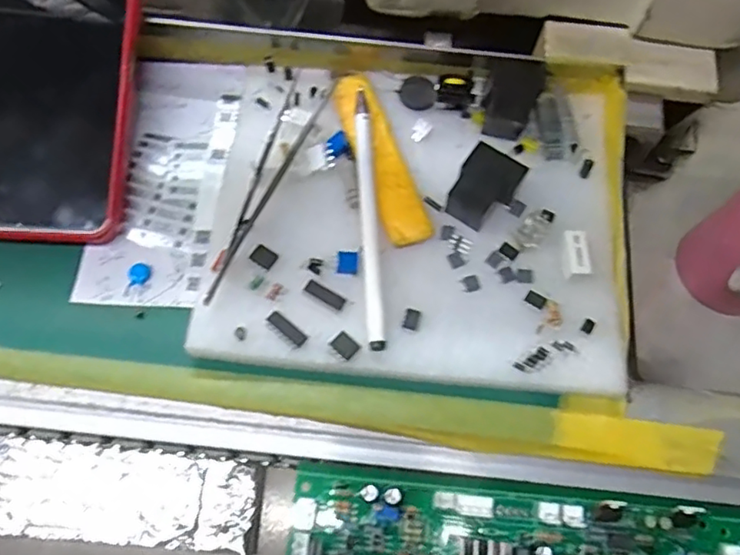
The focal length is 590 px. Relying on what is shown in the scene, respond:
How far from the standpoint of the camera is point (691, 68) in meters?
0.38

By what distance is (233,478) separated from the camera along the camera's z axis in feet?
1.13

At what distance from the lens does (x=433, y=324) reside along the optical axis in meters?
0.26

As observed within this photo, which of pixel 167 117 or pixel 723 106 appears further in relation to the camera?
pixel 723 106

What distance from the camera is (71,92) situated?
278 millimetres

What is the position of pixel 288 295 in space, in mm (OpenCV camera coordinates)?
(-36, 8, 260)

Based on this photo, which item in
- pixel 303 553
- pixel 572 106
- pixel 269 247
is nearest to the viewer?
pixel 303 553

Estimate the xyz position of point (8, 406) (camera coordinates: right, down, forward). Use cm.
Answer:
(-15.8, 5.6, 25.7)

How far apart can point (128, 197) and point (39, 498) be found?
193 millimetres

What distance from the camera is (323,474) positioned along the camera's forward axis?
0.837 feet

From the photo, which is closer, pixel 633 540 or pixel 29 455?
pixel 633 540

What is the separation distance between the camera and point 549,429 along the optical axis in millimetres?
251

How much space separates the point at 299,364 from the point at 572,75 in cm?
19.6

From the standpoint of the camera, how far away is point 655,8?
36.2 centimetres

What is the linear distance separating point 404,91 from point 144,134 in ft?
0.45

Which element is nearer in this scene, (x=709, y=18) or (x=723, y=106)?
(x=709, y=18)

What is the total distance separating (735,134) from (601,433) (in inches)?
12.38

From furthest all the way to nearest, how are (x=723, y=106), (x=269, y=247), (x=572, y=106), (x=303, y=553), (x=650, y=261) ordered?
(x=723, y=106) → (x=650, y=261) → (x=572, y=106) → (x=269, y=247) → (x=303, y=553)

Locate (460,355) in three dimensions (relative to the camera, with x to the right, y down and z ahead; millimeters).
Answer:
(39, 34, 254)

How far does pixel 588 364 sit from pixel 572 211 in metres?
0.07

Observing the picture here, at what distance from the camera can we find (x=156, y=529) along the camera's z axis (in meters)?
0.34

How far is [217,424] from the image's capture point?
0.832ft

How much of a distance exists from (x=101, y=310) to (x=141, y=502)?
133mm
